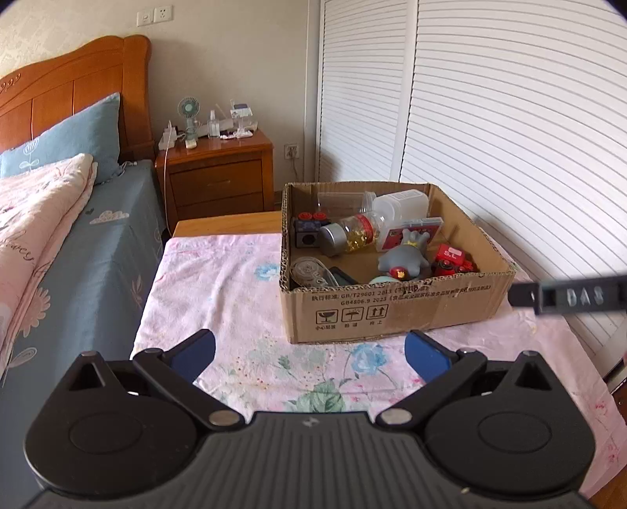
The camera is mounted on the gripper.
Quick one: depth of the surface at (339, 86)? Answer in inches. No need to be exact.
The scene depth at the surface at (339, 86) is 44 inches.
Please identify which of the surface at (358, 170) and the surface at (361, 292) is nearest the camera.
Looking at the surface at (358, 170) and the surface at (361, 292), what sits nearer the lens is the surface at (361, 292).
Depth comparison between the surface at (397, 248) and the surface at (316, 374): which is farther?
Between the surface at (316, 374) and the surface at (397, 248), the one that lies farther from the camera is the surface at (397, 248).
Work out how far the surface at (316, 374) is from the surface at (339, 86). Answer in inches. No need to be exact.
Straight-line distance, the surface at (316, 374) to the surface at (339, 86): 49 inches.
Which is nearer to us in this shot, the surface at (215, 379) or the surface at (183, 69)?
Between the surface at (183, 69) and the surface at (215, 379), the nearer to the camera turns out to be the surface at (215, 379).
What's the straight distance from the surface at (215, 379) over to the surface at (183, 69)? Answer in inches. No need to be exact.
The Euclidean distance from the surface at (215, 379) to the surface at (183, 69) measures 55 inches.
